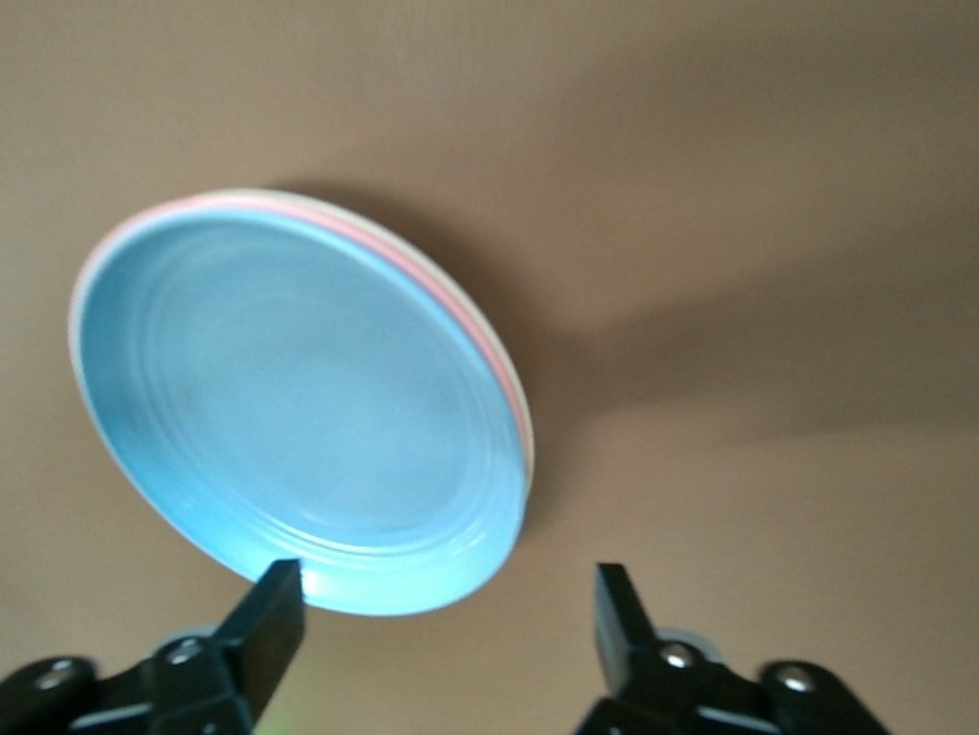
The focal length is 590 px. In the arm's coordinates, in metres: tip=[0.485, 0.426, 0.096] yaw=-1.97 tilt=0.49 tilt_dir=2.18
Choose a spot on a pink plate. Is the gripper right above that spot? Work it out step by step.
Pink plate: pixel (499, 366)
Where the gripper would land: (509, 445)
Offset right in the picture: about -0.004 m
Offset up in the picture: about 0.032 m
Picture right, in the arm's axes = (cos(yaw), sin(yaw)) = (cos(-1.97), sin(-1.97)) = (-0.389, -0.921)
Picture up, in the arm's axes = (-sin(yaw), cos(yaw)) = (0.921, -0.389)
Move = offset right * picture right + offset up * picture up = -0.004 * (-0.389, -0.921) + 0.032 * (0.921, -0.389) = (0.031, -0.009) m
Target = tip + move = (0.485, 0.426) + (0.031, -0.009) = (0.516, 0.417) m
Distance to move = sqrt(0.031^2 + (-0.009)^2) = 0.032 m
Lined up (within 0.02 m)? 0.032 >= 0.02, so no
